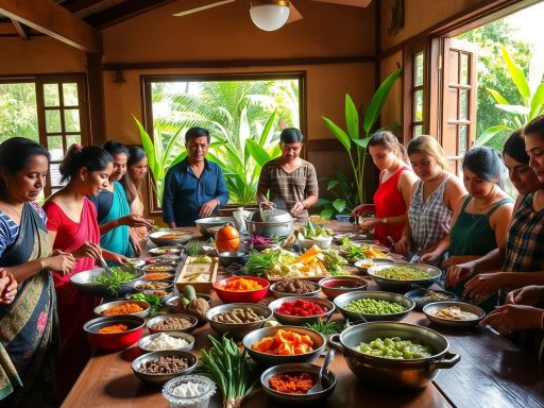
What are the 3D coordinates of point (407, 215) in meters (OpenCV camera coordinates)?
(0.99, 0.08, 3.86)

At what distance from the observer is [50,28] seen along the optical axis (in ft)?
16.7

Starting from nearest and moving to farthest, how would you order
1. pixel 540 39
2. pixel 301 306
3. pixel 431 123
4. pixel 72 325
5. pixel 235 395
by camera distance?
pixel 235 395 < pixel 301 306 < pixel 72 325 < pixel 431 123 < pixel 540 39

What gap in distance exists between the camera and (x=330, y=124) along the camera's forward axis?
606 cm

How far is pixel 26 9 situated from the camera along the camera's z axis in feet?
14.9

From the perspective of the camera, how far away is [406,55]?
5.76m

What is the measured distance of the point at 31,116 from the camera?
10.5m

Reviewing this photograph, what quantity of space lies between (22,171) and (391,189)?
9.06 feet

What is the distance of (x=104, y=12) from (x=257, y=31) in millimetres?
1887

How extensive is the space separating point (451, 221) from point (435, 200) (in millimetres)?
169

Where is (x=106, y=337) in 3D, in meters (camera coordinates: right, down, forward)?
(-0.56, 0.45, 1.78)

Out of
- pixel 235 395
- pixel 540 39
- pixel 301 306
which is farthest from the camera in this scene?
pixel 540 39

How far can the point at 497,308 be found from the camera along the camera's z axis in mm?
1780

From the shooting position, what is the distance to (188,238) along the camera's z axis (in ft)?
12.2

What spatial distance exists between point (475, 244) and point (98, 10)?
17.7ft

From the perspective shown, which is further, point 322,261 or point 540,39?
point 540,39

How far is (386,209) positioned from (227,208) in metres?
3.18

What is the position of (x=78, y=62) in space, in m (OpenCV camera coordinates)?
(-2.44, -1.79, 6.59)

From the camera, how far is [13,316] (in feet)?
7.11

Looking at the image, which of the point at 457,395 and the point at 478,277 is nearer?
the point at 457,395

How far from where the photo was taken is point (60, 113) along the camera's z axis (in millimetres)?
6658

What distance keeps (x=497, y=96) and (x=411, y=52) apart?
1.10 meters

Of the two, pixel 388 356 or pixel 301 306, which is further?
pixel 301 306
